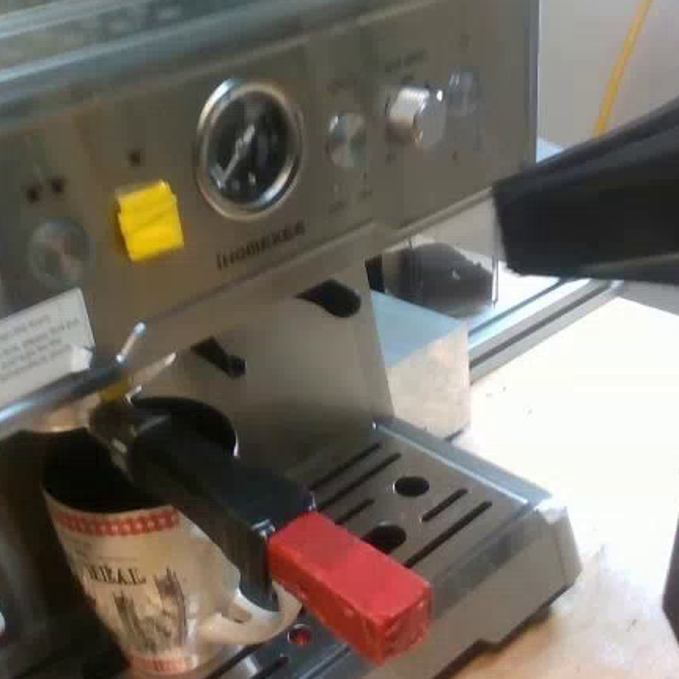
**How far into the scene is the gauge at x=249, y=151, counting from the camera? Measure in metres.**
About 0.31m from the camera.

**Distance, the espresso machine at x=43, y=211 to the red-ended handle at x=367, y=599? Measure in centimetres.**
Roughly 14cm in a straight line.

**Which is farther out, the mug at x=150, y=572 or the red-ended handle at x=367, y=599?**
The mug, it's more distant.

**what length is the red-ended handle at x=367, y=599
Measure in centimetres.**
5cm, roughly.

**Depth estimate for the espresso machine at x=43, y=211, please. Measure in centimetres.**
Looks like 27cm.

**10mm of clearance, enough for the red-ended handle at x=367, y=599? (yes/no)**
No.

